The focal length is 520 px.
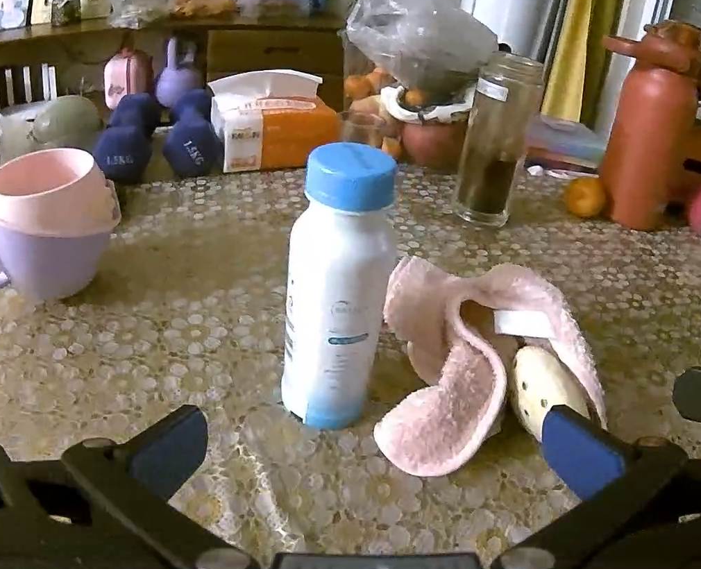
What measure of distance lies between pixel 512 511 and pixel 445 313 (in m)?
0.123

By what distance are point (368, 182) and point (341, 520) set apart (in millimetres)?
167

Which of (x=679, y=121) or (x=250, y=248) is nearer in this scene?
(x=250, y=248)

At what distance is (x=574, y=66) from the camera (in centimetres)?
146.6

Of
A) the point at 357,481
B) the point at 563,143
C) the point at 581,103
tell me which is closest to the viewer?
the point at 357,481

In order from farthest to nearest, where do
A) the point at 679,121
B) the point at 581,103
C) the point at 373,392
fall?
the point at 581,103 > the point at 679,121 > the point at 373,392

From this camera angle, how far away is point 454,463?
257 millimetres

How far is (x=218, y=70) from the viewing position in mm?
1586

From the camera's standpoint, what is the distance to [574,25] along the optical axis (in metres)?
1.406

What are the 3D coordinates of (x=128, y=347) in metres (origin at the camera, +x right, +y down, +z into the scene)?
(-0.150, 0.043, 0.327)

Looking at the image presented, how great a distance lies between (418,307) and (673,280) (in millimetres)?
354

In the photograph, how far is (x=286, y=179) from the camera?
560 millimetres

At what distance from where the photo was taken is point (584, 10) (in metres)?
1.369

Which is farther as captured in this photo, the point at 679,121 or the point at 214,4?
the point at 214,4

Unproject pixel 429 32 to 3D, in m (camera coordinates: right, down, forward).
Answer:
(0.081, -0.266, 0.499)

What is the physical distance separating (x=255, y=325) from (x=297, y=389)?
91 millimetres

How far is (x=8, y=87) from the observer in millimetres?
1498

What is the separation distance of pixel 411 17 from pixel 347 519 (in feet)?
1.537

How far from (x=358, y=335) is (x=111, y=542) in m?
0.201

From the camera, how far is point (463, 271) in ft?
1.478

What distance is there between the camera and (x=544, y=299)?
281 millimetres

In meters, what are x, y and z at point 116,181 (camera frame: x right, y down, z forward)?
(-0.246, -0.107, 0.499)

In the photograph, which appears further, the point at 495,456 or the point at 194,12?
the point at 194,12
